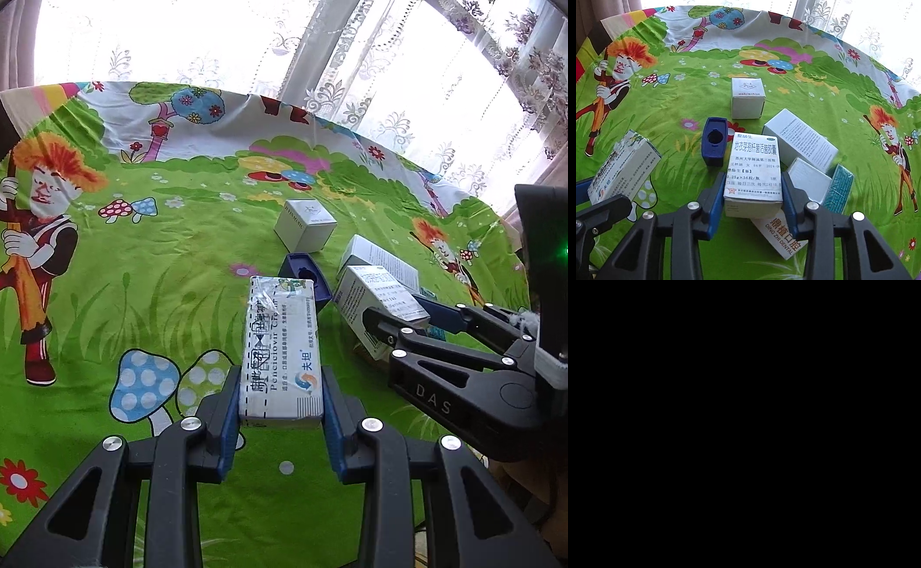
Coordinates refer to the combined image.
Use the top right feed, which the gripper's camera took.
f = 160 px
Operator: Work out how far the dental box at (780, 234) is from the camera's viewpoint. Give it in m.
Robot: Approximately 0.129 meters.
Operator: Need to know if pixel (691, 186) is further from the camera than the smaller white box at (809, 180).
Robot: Yes.
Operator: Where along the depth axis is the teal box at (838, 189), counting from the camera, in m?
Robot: Maybe 0.145 meters.
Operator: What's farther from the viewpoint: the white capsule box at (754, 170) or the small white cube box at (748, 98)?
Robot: The small white cube box is further away.
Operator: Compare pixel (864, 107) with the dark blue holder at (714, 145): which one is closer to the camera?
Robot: It's the dark blue holder at (714, 145).
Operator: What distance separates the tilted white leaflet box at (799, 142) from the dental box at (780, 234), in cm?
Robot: About 9.6 centimeters, straight-line.
